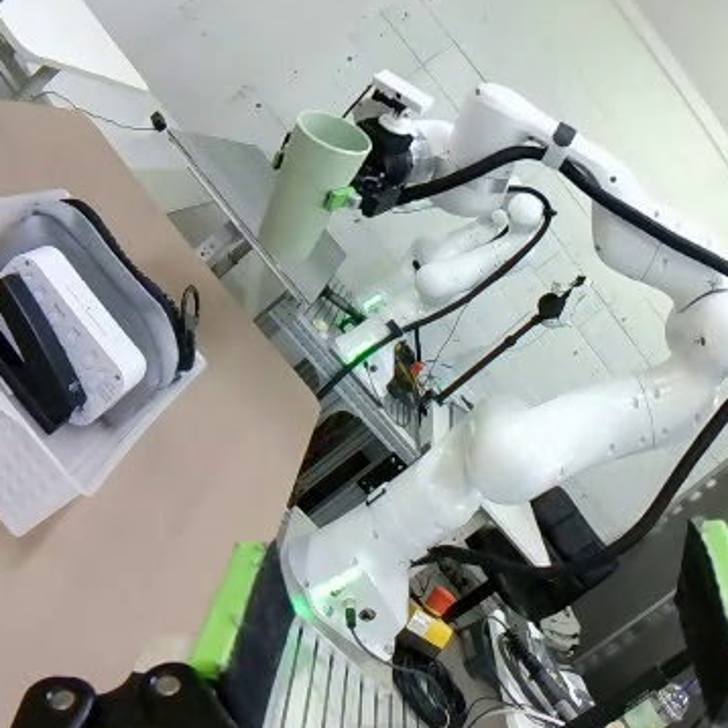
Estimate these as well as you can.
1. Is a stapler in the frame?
Yes
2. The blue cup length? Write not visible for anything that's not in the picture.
not visible
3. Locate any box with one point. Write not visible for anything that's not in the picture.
(84, 320)
